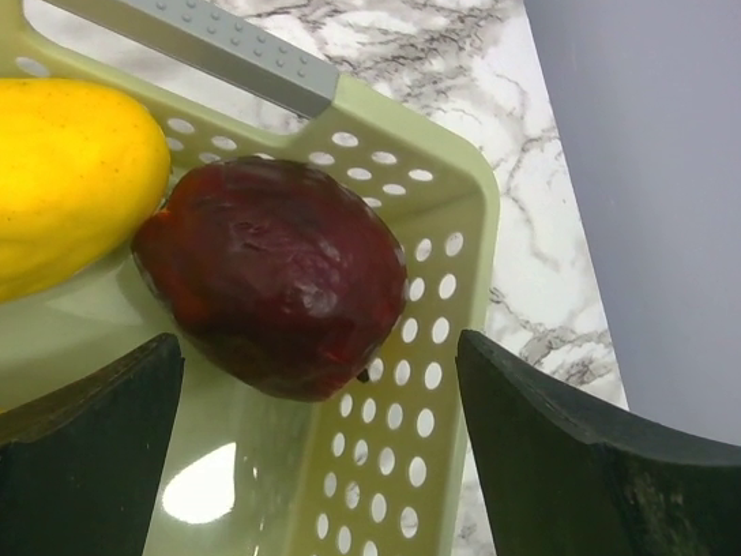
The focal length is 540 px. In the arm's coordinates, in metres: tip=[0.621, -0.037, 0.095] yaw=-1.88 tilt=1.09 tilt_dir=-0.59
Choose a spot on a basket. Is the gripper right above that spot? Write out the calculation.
Basket: at (290, 499)
Going straight down, the gripper lands at: (316, 344)
Error right in the image ≈ 0.023 m, after correcting for the viewing angle (in raw pixels, the point is left of the landing spot)
Error up in the image ≈ -0.060 m
Image right, in the arm's axes = (cos(yaw), sin(yaw)) = (cos(-1.88), sin(-1.88)) = (-0.304, -0.953)
Image up, in the arm's axes = (-sin(yaw), cos(yaw)) = (0.953, -0.304)
Move = error right · image right + error up · image up = 0.023 · (-0.304, -0.953) + (-0.060) · (0.953, -0.304) = (-0.064, -0.004) m
Target = tip + move = (0.621, -0.037) + (-0.064, -0.004) = (0.557, -0.041) m
Distance to move = √((-0.064)² + (-0.004)²) = 0.064 m
Lined up (within 0.02 m)? 0.064 ≥ 0.02, so no
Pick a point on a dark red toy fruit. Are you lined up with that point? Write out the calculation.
Dark red toy fruit: at (273, 265)
Going straight down, the gripper lands at: (316, 344)
Error right in the image ≈ -0.015 m
Error up in the image ≈ 0.020 m
Image right, in the arm's axes = (cos(yaw), sin(yaw)) = (cos(-1.88), sin(-1.88)) = (-0.304, -0.953)
Image up, in the arm's axes = (-sin(yaw), cos(yaw)) = (0.953, -0.304)
Move = error right · image right + error up · image up = -0.015 · (-0.304, -0.953) + 0.020 · (0.953, -0.304) = (0.024, 0.008) m
Target = tip + move = (0.621, -0.037) + (0.024, 0.008) = (0.645, -0.029) m
Distance to move = √(0.024² + 0.008²) = 0.025 m
Lined up (within 0.02 m)? 0.025 ≥ 0.02, so no
